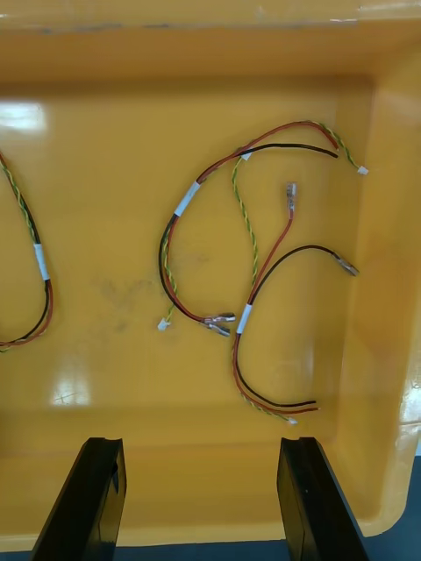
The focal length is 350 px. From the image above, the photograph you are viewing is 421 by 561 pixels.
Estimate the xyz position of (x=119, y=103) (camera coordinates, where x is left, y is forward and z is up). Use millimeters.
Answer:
(49, 202, 104)

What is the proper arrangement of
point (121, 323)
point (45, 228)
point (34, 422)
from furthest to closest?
1. point (34, 422)
2. point (121, 323)
3. point (45, 228)

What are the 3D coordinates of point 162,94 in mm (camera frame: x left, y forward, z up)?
(23, 201, 109)

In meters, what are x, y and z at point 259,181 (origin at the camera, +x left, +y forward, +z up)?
(-0.036, 0.219, 0.062)

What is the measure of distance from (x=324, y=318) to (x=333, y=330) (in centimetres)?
1.3

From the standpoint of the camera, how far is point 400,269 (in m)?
0.194

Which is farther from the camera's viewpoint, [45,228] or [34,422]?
[34,422]

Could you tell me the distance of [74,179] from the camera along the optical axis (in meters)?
0.214

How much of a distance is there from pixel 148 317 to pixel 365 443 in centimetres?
17.7

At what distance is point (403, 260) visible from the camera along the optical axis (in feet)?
0.630

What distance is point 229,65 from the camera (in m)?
0.182

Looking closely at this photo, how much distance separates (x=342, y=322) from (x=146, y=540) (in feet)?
0.661

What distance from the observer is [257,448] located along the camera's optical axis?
0.936ft

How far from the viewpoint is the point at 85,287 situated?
23.7cm

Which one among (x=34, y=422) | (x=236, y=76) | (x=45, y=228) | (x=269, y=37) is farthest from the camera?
(x=34, y=422)

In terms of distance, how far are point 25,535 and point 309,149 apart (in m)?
0.308

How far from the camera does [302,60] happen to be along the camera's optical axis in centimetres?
17.8

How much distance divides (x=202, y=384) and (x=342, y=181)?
17.5 cm

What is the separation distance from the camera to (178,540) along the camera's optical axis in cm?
23.0

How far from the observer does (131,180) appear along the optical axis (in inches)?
8.49

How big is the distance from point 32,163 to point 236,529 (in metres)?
0.273

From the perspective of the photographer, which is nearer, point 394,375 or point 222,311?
point 394,375

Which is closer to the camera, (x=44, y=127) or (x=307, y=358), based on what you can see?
(x=44, y=127)
